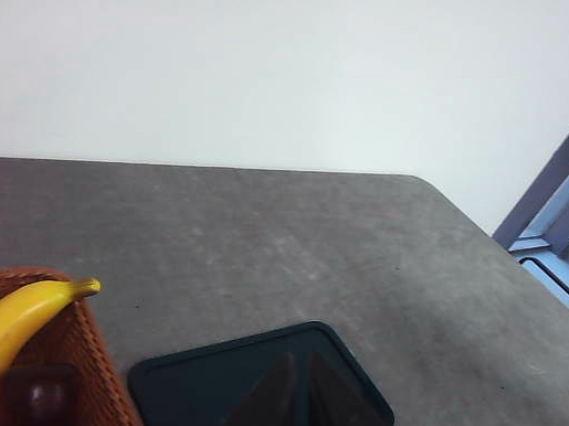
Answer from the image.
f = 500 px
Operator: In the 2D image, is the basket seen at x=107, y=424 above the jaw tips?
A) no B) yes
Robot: A
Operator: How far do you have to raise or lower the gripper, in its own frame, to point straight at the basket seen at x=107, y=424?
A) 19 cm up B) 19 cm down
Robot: B
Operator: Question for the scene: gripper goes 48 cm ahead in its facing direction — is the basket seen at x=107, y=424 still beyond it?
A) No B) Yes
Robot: A
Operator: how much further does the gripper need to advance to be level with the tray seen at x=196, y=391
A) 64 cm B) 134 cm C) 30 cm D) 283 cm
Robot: C
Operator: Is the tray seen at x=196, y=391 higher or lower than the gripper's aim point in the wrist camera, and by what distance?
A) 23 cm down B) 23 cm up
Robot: A
